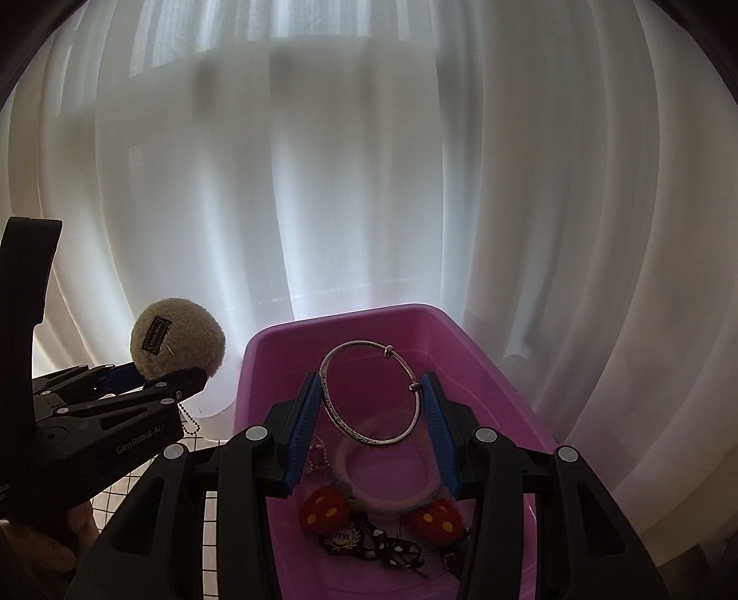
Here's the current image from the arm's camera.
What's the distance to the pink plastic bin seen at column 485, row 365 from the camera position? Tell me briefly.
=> Maybe 10.7 inches.
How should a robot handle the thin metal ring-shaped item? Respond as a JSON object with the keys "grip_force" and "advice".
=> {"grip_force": "gentle", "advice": "Hold the band securely without squeezing it hard, as thin metal may bend, and lower it slowly before releasing it."}
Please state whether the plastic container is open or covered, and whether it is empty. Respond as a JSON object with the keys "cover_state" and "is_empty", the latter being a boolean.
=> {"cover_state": "open", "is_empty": false}
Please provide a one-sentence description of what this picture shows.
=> A black gripper holds a silver-coloured bangle above a pinkish-purple plastic container of small accessories, while a second gripper at the left holds a fuzzy beige ball, with pale curtains in the background.
